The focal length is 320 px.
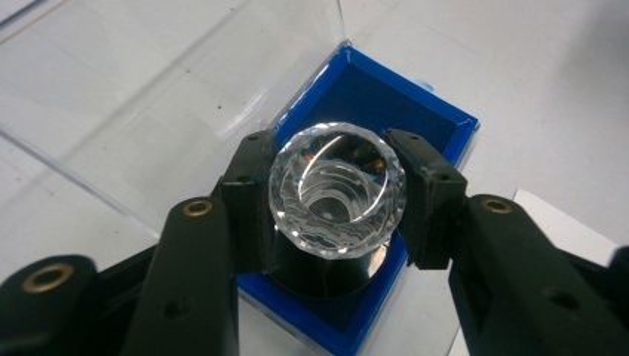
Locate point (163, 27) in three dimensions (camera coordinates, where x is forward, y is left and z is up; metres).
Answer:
(0.189, 0.089, 0.089)

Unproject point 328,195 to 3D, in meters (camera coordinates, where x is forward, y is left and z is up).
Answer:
(0.099, -0.005, -0.005)

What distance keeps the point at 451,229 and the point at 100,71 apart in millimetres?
191

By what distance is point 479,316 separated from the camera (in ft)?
0.220

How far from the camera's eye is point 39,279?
0.057m

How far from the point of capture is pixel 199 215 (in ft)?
0.244

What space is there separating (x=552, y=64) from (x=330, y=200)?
20.4cm

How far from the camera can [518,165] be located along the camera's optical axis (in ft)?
0.580

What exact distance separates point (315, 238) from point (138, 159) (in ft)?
0.370

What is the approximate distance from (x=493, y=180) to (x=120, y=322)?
0.175 metres

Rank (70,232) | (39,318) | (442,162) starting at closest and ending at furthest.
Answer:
1. (39,318)
2. (442,162)
3. (70,232)

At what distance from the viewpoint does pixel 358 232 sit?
0.090m

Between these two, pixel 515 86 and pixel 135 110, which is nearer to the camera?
pixel 135 110

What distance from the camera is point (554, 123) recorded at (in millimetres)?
190

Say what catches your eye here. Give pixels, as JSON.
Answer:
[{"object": "faceted clear crystal stamp", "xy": [337, 187]}]

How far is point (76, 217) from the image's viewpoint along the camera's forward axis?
144 mm

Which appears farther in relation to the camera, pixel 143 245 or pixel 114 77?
pixel 114 77

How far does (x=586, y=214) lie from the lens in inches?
6.67
